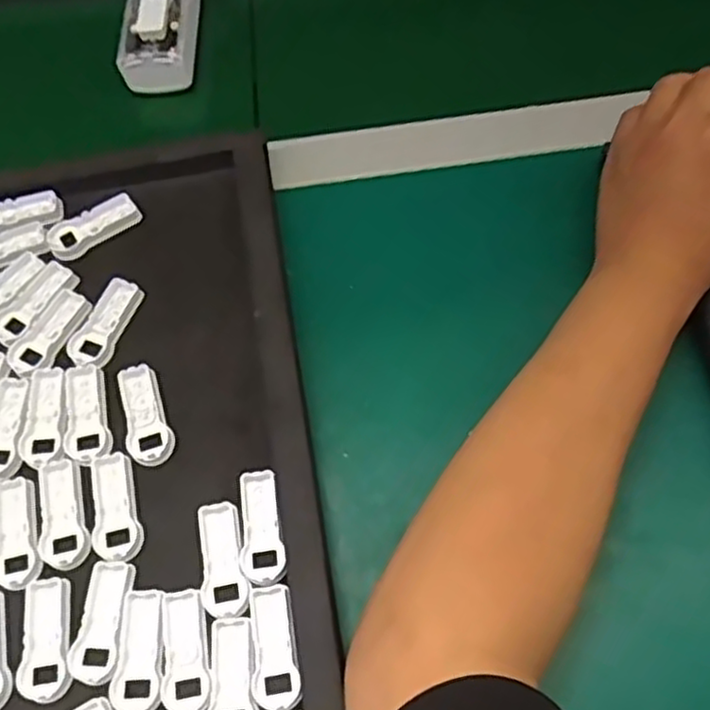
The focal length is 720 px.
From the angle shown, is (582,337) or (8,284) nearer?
(582,337)

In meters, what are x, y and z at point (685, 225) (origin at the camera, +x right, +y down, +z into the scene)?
(0.162, -0.062, 0.348)

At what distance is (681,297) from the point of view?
1.183 ft

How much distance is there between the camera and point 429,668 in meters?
0.249

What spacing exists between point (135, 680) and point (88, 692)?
0.022 m

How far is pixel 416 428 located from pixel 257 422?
0.086 m

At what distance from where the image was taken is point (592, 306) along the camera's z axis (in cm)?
35.4

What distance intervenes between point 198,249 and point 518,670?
0.293 meters

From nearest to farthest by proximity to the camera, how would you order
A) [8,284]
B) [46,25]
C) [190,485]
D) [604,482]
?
[604,482] → [190,485] → [8,284] → [46,25]

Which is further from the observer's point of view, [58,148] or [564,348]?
[58,148]

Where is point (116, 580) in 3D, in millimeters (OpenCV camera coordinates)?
(-116, 112, 349)

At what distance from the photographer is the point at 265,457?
369 millimetres

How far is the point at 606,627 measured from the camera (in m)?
0.332

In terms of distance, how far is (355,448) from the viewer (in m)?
0.388

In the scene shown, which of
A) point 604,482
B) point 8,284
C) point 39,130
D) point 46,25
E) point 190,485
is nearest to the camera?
point 604,482

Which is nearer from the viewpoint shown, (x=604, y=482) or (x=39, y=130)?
(x=604, y=482)

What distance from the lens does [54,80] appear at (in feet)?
2.617

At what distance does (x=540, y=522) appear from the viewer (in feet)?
0.995

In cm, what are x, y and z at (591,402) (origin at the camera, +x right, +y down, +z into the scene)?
(11.5, 2.4, 34.0)

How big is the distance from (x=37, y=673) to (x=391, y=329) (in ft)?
0.837

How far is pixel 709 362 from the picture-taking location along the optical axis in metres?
0.375

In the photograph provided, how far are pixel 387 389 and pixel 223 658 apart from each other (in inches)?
6.50

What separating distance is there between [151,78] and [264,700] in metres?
0.408
